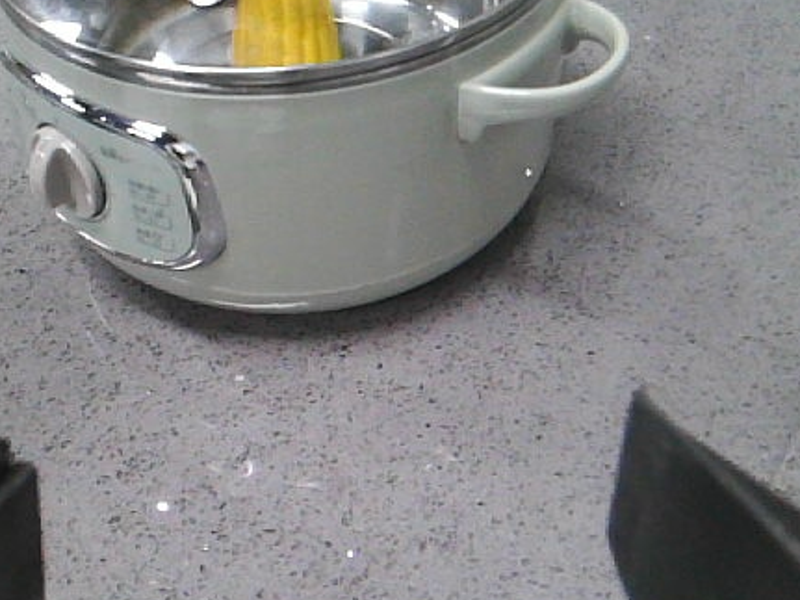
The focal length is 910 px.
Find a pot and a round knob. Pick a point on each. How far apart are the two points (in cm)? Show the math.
Pot: pixel (310, 184), depth ≈ 32.9 cm
Round knob: pixel (62, 175), depth ≈ 35.3 cm
Difference in the image plane ≈ 9.6 cm
Depth difference = 35.3 - 32.9 = 2.4 cm
Total distance = sqrt(difference in the image plane^2 + depth difference^2) = sqrt(9.6^2 + 2.4^2) = 9.9 cm
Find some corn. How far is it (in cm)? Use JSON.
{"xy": [284, 26], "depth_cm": 40.5}
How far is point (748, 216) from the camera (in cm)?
43.6
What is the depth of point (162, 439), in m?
0.369
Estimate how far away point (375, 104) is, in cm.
31.0
